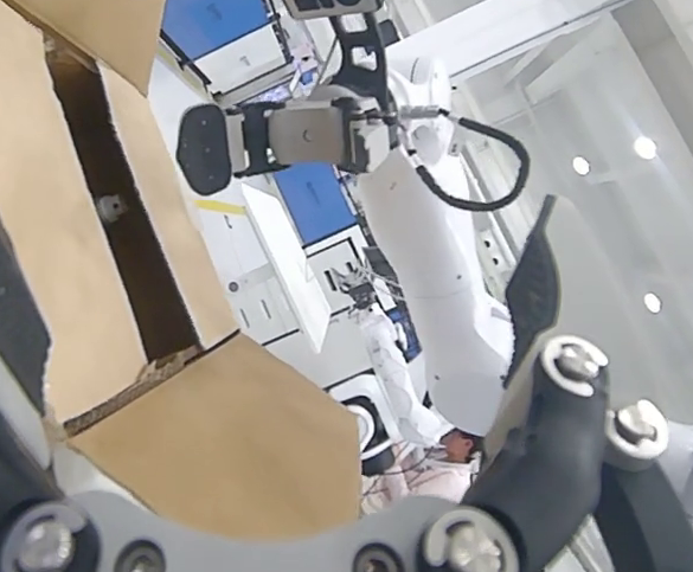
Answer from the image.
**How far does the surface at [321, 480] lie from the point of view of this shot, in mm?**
318 mm

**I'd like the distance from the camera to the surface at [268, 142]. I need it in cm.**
37.7 cm

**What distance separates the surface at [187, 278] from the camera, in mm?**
410 mm

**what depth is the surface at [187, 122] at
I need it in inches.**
13.2 in

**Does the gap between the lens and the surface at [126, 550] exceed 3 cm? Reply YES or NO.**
YES

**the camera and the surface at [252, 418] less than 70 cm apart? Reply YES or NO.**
YES

